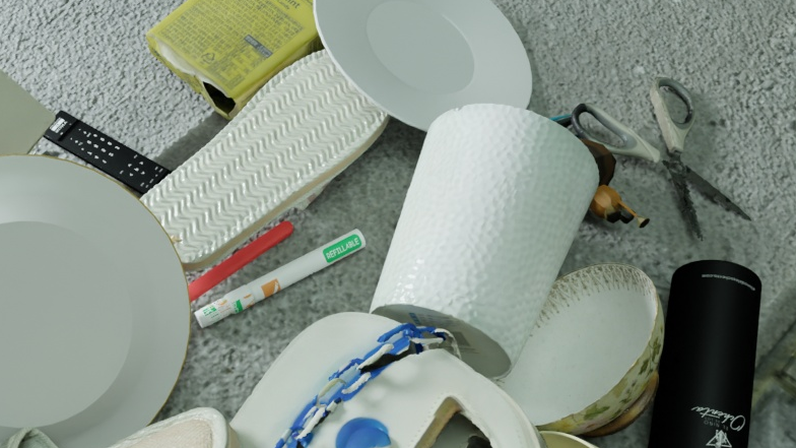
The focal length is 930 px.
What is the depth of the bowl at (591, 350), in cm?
64.2
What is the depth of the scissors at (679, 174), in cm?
77.0
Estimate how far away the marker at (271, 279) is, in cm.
72.7
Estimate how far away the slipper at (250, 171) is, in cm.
76.1
